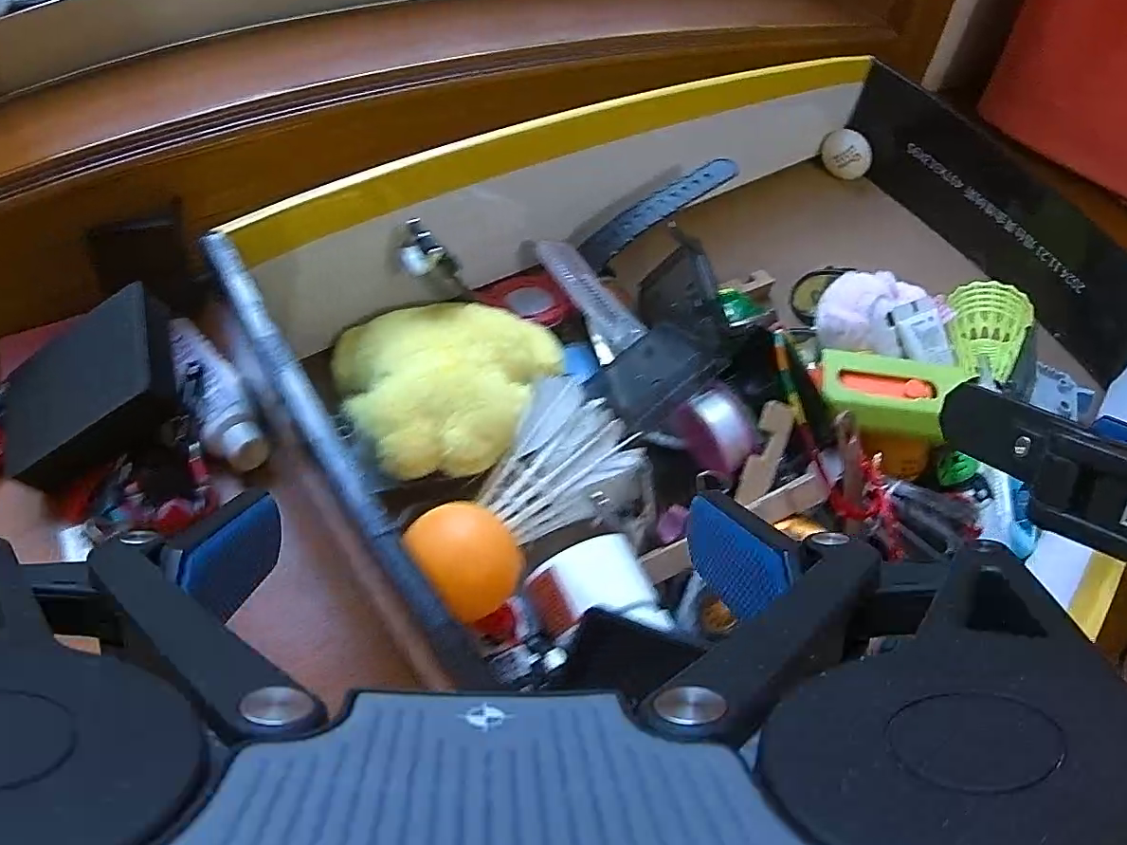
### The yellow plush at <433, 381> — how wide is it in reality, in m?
0.078

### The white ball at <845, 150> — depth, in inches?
19.2

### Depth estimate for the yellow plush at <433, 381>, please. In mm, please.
266

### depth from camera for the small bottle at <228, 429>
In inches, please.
11.2

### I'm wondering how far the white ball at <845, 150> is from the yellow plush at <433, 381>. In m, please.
0.402

